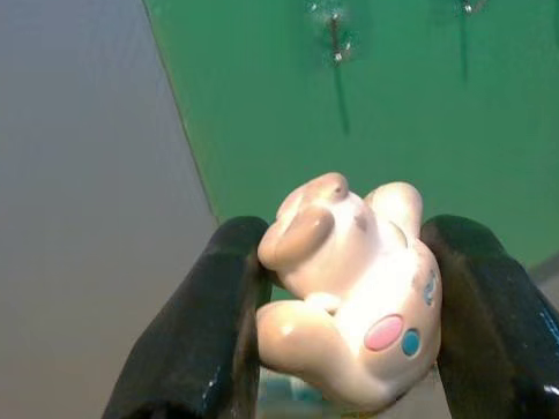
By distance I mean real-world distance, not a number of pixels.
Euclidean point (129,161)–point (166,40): 7.0 cm
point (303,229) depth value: 7.6 cm
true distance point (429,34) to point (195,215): 19.1 cm
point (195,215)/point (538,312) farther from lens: point (195,215)
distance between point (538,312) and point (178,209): 25.0 cm
